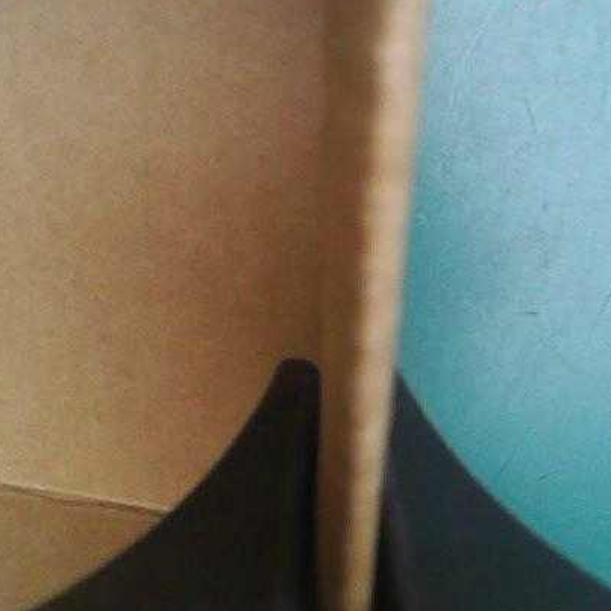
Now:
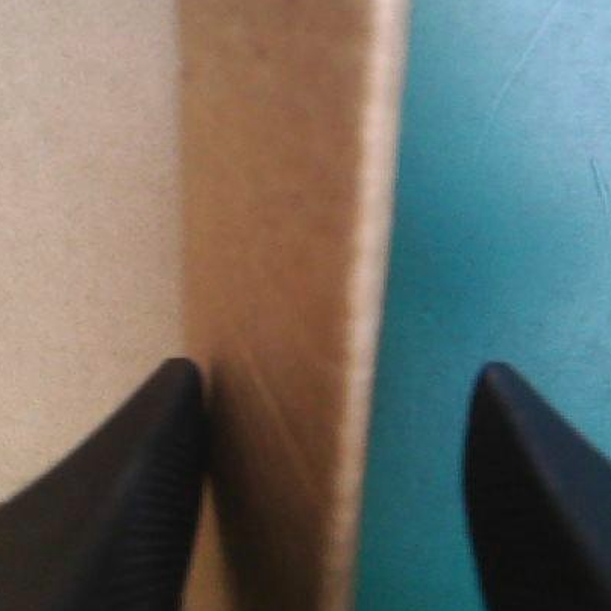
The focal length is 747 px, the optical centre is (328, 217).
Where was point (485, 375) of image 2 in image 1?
on the gripper
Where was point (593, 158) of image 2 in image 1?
[526, 98]
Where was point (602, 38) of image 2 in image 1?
[527, 19]
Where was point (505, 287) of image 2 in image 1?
[473, 189]
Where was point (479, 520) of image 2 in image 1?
on the gripper
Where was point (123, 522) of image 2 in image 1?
on the gripper
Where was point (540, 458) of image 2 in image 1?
on the gripper
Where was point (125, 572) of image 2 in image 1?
on the gripper
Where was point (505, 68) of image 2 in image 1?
[466, 41]
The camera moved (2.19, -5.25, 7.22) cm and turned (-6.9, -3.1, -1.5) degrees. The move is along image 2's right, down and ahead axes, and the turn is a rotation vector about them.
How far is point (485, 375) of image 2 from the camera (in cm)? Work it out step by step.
Match in image 1: it moves with the camera, so can't triangulate
Estimated depth ~ 11.3 cm
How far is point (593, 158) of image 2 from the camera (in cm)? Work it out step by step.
Match in image 1: (526, 98)
Lens distortion: small
Without the rotation = (526, 98) rotated by (6.9, 3.1, 1.5) degrees = (580, 7)
Shift in y = 7 - 158 = -151 px
Pixels from centre = 7 - 217 = -210 px
Depth = (focal length * move down - pixels from centre * move ahead) / shift = (747 * (-5.25) - (-210) * 7.22) / (-151) = (-3921.75 - (-1516.2)) / (-151) = -2405.55 / (-151) = 15.9 cm
